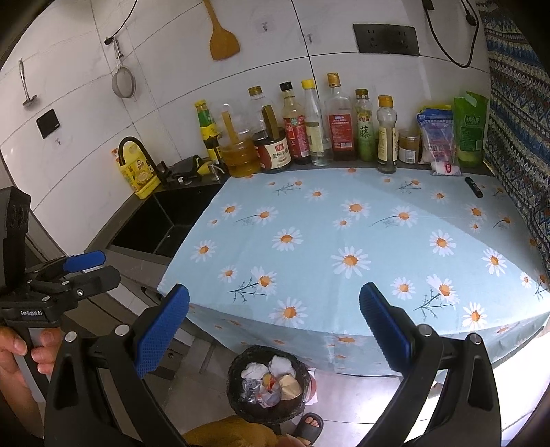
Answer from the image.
Question: Estimate how far the point at x=161, y=94 lies from the point at x=372, y=368 in the physical scene. (Unit: centimeters) Return JSON.
Answer: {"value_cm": 110.8}

Question: Can you estimate how far the point at x=356, y=296 is from the point at x=122, y=139 (centimeters)? Return JSON.
Answer: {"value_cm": 100.8}

Question: I'd like to know which is nearer the camera: the point at x=220, y=281 or the point at x=122, y=139. Return JSON.
Answer: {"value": "point at x=220, y=281"}

Question: What's the depth of the point at x=356, y=296 in this frame (centimeters)? Return JSON.
Answer: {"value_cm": 28.7}

Question: Is the point at x=372, y=368 nearer to the camera than the point at x=100, y=214, or the other way round? Return JSON.
Answer: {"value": "point at x=372, y=368"}

